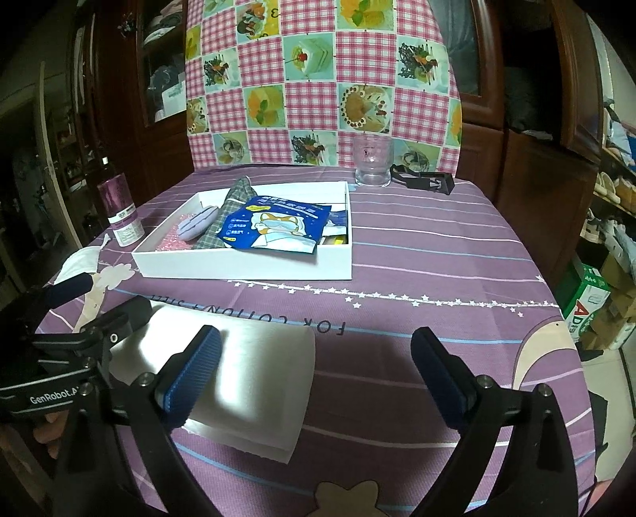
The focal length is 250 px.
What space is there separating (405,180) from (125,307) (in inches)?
18.91

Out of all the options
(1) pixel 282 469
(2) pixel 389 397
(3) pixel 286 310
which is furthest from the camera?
(3) pixel 286 310

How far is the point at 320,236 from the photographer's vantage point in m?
0.241

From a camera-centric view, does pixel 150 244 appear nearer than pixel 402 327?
No

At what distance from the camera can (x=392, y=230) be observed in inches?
12.28

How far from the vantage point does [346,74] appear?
1.316 feet

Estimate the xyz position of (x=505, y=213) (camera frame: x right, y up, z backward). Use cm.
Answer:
(50.2, 12.9, -49.2)

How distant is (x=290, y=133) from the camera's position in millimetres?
550

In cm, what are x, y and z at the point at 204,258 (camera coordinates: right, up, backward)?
(-11.4, 0.4, -23.6)

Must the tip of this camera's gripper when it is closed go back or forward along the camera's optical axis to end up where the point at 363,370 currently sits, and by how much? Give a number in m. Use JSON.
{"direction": "forward", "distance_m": 0.029}

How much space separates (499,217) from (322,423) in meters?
0.411

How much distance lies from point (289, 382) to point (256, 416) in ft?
0.074

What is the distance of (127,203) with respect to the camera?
1.020ft

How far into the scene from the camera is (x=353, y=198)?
41.2cm

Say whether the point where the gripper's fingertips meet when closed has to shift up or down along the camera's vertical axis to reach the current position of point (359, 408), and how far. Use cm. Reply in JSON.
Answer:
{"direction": "down", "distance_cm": 5.7}

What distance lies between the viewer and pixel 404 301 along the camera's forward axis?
0.687 feet

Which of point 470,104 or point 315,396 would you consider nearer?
point 315,396

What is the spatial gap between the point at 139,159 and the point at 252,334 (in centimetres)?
105.2

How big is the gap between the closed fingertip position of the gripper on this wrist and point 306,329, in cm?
0.6

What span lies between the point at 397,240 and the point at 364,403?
20.9cm

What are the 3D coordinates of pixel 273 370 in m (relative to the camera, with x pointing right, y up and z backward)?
(-0.019, -0.049, -0.103)

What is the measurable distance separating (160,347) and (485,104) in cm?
69.1

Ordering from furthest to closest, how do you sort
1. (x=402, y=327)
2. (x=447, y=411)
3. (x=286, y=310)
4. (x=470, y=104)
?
(x=470, y=104), (x=286, y=310), (x=402, y=327), (x=447, y=411)

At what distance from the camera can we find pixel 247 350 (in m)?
0.111

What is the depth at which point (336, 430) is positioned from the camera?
0.407ft

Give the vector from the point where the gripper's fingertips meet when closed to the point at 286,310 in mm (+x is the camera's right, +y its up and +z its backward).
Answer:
(-26, -6, -85)

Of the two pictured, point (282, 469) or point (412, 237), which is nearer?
point (282, 469)
